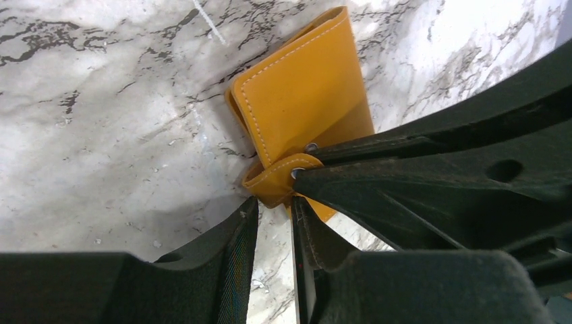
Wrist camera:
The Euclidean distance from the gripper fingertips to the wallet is 5.2 centimetres.
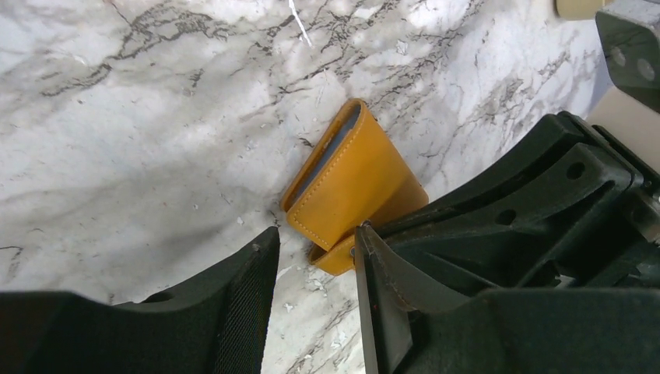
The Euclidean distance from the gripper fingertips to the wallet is 4.7 centimetres.
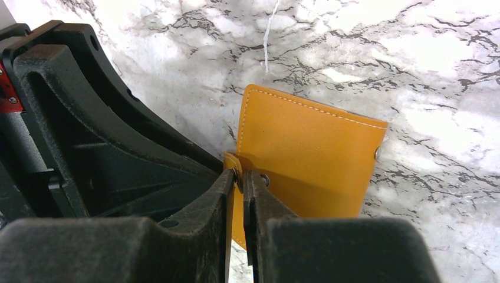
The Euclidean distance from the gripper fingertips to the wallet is 4.4 centimetres.
